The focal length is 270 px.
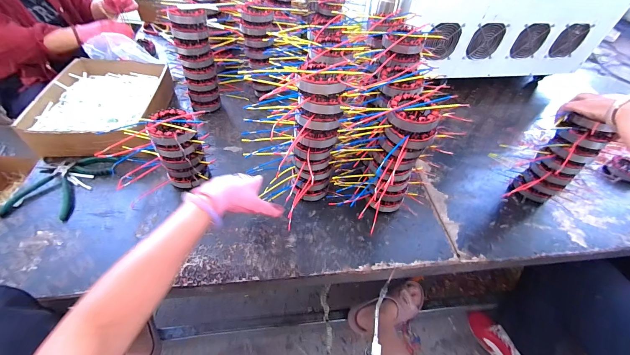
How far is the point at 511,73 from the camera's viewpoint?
38.71 inches

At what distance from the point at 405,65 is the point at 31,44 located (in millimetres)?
1048

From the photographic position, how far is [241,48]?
0.776 metres

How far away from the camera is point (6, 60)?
0.820 m

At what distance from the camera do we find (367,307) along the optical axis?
2.668ft

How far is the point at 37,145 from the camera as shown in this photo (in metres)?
0.610

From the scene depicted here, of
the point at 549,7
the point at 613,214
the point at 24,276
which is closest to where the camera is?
the point at 24,276

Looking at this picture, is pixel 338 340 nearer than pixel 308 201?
No

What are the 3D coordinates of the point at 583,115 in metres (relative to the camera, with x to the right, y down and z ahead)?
(0.508, -0.117, 0.518)

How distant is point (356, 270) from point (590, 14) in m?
1.104

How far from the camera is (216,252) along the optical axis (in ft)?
1.737

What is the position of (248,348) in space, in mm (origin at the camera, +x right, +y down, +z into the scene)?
(-218, 560, 899)

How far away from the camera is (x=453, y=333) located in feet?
3.137

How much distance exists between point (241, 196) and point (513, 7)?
0.966 meters

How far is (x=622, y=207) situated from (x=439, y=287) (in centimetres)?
59.1

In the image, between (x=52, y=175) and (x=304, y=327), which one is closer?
(x=52, y=175)

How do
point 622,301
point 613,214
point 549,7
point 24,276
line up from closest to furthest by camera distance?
1. point 24,276
2. point 622,301
3. point 613,214
4. point 549,7

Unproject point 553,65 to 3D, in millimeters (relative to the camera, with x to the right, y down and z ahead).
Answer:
(850, -399, 975)

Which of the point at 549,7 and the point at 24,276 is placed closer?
the point at 24,276

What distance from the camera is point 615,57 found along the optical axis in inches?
48.98

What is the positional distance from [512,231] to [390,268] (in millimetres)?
308

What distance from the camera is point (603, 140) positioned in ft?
1.775

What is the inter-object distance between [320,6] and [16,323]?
39.15 inches
